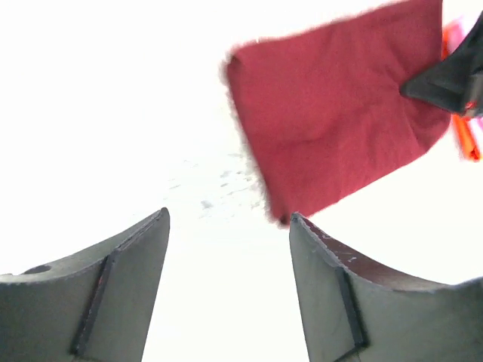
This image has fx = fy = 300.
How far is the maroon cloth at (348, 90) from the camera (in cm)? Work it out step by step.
Actual span ~ 20.0 cm
Endpoints: (330, 24), (373, 180)
Apparent span = sqrt((373 - 330)**2 + (180 - 24)**2) = 162 px
Distance = focal length * actual span / apparent span = 300 * 20.0 / 162 = 37.0 cm
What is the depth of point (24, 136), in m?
0.240
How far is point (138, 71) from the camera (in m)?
0.273
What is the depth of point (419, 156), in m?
0.403
